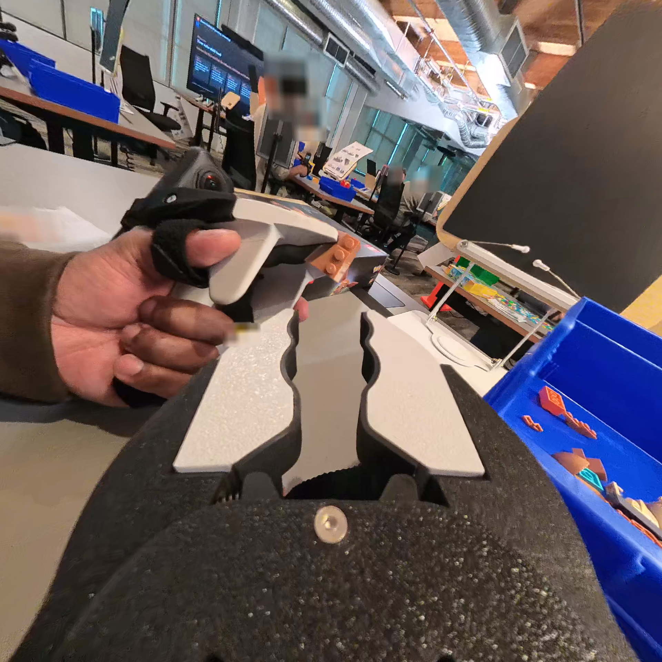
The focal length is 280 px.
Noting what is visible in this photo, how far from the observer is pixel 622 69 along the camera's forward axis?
41.2 cm

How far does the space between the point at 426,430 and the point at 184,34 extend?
274.46 inches

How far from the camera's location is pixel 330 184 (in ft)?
7.928

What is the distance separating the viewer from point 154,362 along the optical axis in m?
0.153

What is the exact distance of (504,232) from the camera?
0.455 m

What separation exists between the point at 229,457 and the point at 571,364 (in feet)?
1.302

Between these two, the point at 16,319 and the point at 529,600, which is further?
the point at 16,319

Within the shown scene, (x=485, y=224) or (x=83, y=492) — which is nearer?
(x=83, y=492)

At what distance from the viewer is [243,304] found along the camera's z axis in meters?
0.188

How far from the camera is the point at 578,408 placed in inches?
12.30

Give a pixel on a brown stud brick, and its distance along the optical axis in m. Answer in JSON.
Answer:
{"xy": [338, 256], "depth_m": 0.142}

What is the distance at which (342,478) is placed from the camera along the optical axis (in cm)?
21.9

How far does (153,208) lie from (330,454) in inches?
8.32

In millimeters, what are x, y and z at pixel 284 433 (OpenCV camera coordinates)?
(-12, 26, 70)

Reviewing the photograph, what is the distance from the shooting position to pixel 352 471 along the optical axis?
0.227 meters

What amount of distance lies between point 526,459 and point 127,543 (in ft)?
0.278

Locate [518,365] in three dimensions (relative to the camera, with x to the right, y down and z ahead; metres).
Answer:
(0.095, 0.018, 0.140)

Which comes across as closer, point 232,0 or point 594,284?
point 594,284
